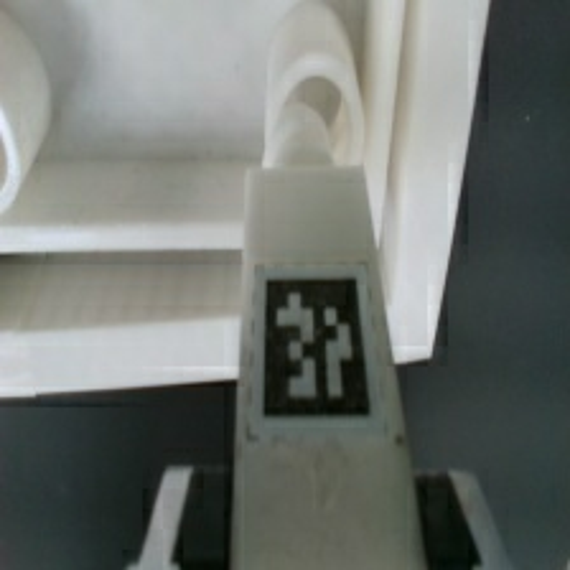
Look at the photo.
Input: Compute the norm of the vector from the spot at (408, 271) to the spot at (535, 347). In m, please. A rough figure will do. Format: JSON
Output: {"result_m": 0.11}
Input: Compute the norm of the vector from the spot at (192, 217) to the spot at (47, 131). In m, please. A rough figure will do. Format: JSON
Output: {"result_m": 0.06}
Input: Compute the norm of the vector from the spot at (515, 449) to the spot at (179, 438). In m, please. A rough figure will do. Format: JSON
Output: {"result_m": 0.20}
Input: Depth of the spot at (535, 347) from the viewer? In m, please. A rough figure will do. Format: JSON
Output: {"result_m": 0.21}
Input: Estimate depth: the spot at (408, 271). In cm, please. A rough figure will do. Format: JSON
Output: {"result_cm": 15}
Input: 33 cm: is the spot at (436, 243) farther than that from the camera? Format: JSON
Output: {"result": false}
